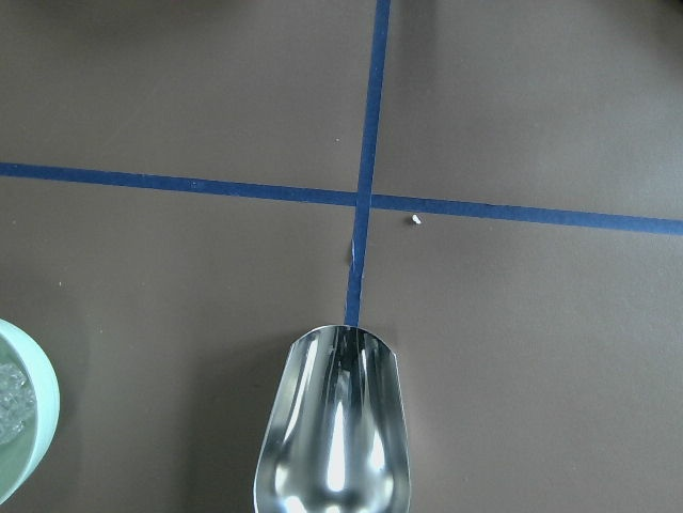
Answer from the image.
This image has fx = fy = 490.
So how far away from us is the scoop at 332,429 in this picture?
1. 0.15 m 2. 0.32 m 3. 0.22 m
2.
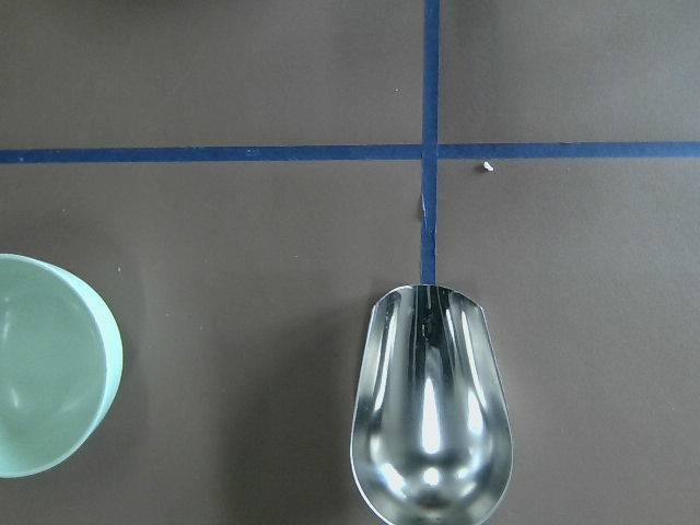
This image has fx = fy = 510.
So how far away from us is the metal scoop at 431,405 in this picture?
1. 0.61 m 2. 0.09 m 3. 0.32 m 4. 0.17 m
3.
